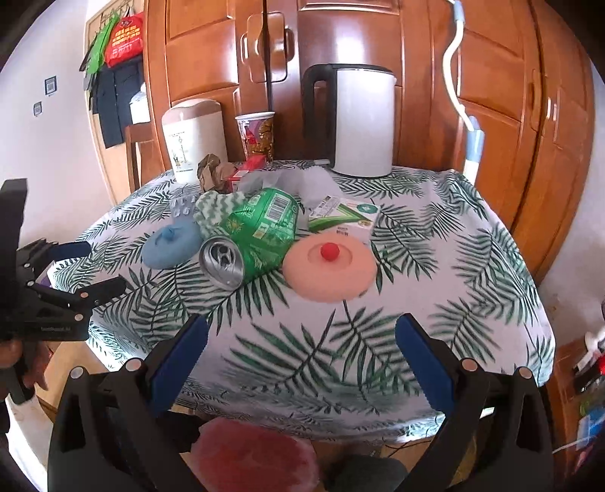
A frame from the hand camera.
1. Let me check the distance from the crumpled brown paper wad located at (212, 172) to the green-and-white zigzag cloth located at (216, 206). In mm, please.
115 mm.
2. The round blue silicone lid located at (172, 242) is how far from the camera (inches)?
10.6 in.
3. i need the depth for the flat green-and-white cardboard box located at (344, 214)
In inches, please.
11.0 in.
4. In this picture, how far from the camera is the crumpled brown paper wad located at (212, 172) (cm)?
36.4 cm.
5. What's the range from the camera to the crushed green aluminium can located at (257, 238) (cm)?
26.0 cm.
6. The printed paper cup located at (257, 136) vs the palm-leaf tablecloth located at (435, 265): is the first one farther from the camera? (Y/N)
Y.
